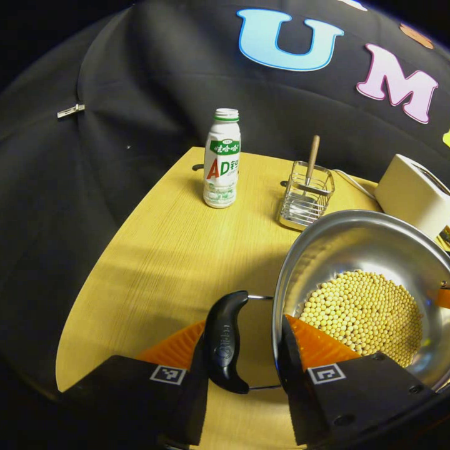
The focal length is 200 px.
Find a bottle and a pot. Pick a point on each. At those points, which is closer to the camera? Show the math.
Bottle: pixel (221, 159), depth: about 29.5 cm
Pot: pixel (369, 249), depth: about 22.2 cm
Comparison: 22.2 < 29.5
Closer: pot
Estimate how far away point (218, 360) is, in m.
0.086
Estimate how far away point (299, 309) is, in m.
0.179
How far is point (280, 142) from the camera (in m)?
0.649
